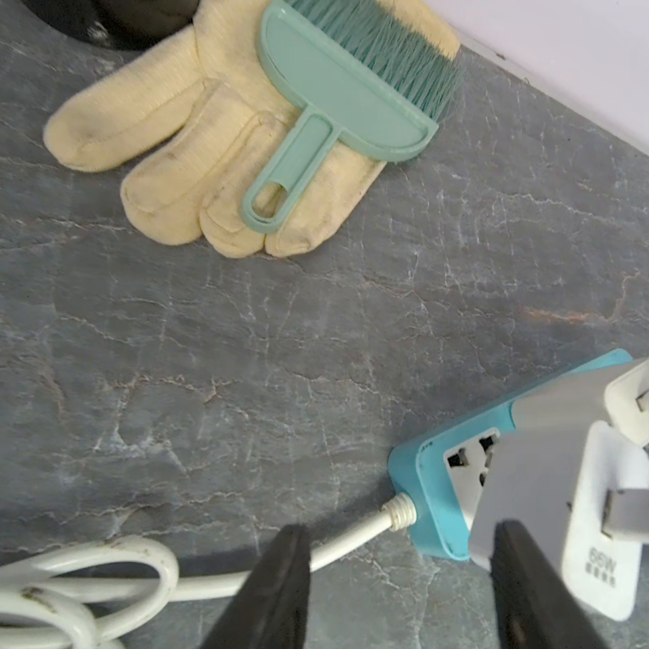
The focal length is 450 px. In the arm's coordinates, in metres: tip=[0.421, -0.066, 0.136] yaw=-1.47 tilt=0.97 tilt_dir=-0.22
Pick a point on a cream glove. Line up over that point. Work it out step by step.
Cream glove: at (198, 85)
Going straight down, the gripper lands at: (276, 529)
Error right in the picture ~ -0.064 m
Error up in the picture ~ 0.199 m
Picture right, in the arm's axes = (cos(yaw), sin(yaw)) = (cos(-1.47), sin(-1.47)) = (0.101, -0.995)
Picture up, in the arm's axes = (-sin(yaw), cos(yaw)) = (0.995, 0.101)
Move = error right * picture right + error up * picture up = -0.064 * (0.101, -0.995) + 0.199 * (0.995, 0.101) = (0.192, 0.084) m
Goal = tip + move = (0.421, -0.066) + (0.192, 0.084) = (0.613, 0.018) m
Distance to move = sqrt(0.192**2 + 0.084**2) = 0.210 m
Lined up before moving (within 0.02 m)? 0.210 >= 0.02, so no
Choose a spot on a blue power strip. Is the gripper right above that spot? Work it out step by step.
Blue power strip: at (416, 461)
Going straight down, the gripper lands at: (276, 529)
Error right in the picture ~ 0.054 m
Error up in the picture ~ 0.025 m
Picture right, in the arm's axes = (cos(yaw), sin(yaw)) = (cos(-1.47), sin(-1.47)) = (0.101, -0.995)
Picture up, in the arm's axes = (-sin(yaw), cos(yaw)) = (0.995, 0.101)
Move = error right * picture right + error up * picture up = 0.054 * (0.101, -0.995) + 0.025 * (0.995, 0.101) = (0.030, -0.051) m
Goal = tip + move = (0.421, -0.066) + (0.030, -0.051) = (0.451, -0.117) m
Distance to move = sqrt(0.030**2 + (-0.051)**2) = 0.059 m
Lined up (within 0.02 m)? 0.059 >= 0.02, so no
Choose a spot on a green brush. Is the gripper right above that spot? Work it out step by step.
Green brush: at (371, 83)
Going straight down, the gripper lands at: (276, 529)
Error right in the picture ~ 0.030 m
Error up in the picture ~ 0.231 m
Picture right, in the arm's axes = (cos(yaw), sin(yaw)) = (cos(-1.47), sin(-1.47)) = (0.101, -0.995)
Picture up, in the arm's axes = (-sin(yaw), cos(yaw)) = (0.995, 0.101)
Move = error right * picture right + error up * picture up = 0.030 * (0.101, -0.995) + 0.231 * (0.995, 0.101) = (0.233, -0.007) m
Goal = tip + move = (0.421, -0.066) + (0.233, -0.007) = (0.654, -0.073) m
Distance to move = sqrt(0.233**2 + (-0.007)**2) = 0.233 m
Lined up (within 0.02 m)? 0.233 >= 0.02, so no
